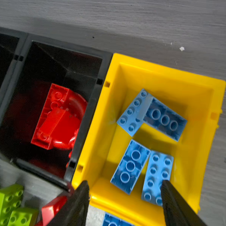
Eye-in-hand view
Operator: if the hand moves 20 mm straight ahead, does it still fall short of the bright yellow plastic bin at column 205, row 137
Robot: yes
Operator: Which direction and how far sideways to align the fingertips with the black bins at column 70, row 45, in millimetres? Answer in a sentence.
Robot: The side offset from the fingertips to the black bins at column 70, row 45 works out to 65 mm left.
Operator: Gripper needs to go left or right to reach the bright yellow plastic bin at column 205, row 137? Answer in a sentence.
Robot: To center on the bright yellow plastic bin at column 205, row 137, the arm must translate right.
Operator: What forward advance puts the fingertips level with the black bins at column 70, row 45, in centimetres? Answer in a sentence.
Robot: In the gripper's forward direction, the gap from the tips to the black bins at column 70, row 45 measures 11.0 cm.
